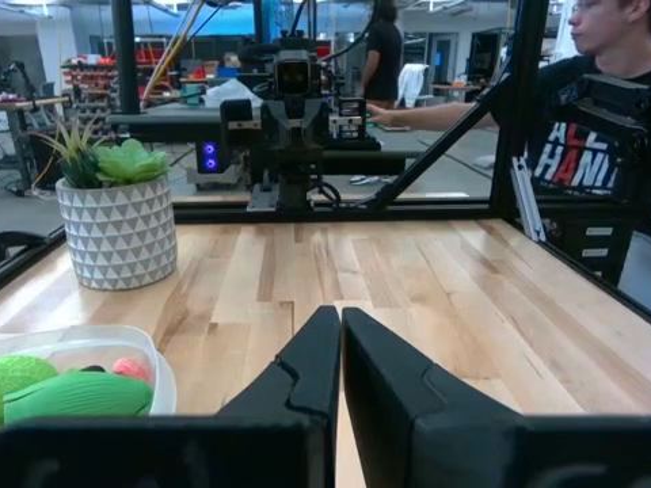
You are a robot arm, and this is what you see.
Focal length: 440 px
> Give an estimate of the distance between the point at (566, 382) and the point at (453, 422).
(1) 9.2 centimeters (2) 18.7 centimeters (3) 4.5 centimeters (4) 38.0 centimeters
4
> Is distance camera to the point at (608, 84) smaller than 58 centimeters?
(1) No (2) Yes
1
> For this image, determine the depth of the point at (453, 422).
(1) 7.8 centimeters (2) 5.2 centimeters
2
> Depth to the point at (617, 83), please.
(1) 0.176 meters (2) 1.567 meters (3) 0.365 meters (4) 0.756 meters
4
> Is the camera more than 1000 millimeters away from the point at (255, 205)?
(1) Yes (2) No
2
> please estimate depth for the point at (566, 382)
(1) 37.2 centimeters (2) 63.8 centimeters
1
